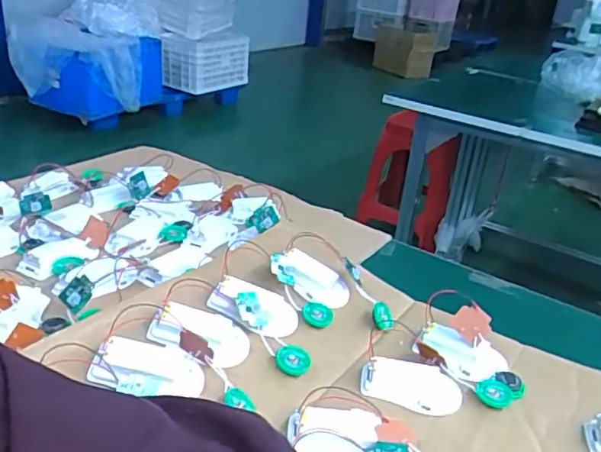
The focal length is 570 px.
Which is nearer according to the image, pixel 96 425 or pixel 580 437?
pixel 96 425

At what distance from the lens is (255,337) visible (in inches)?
19.40

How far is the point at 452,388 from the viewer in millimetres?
469

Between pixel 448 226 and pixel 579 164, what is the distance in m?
0.91

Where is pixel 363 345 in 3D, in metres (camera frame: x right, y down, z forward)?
(0.056, 0.107, 0.516)

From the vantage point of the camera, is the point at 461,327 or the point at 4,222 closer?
the point at 461,327

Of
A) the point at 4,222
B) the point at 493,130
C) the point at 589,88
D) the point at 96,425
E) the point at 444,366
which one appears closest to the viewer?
the point at 96,425

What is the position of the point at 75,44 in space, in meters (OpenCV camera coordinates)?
(-1.046, -0.840, 2.667)

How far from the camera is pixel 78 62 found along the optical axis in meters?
2.62

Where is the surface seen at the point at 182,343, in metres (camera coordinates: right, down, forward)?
(-0.091, 0.091, 0.445)

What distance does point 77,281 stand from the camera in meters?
0.49

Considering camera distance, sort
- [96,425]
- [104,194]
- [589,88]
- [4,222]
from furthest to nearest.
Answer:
[589,88]
[104,194]
[4,222]
[96,425]

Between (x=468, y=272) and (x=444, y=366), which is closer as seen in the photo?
(x=444, y=366)

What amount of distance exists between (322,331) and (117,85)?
99.77 inches

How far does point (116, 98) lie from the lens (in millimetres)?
2763

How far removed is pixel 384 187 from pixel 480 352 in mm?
1771

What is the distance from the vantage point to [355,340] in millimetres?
518

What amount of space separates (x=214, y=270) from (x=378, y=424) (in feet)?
0.68

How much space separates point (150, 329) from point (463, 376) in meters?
0.26

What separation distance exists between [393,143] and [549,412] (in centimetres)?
161.0

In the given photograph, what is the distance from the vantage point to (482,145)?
2.11 m

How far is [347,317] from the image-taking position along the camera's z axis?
0.55 meters

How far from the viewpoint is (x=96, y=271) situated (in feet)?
1.81
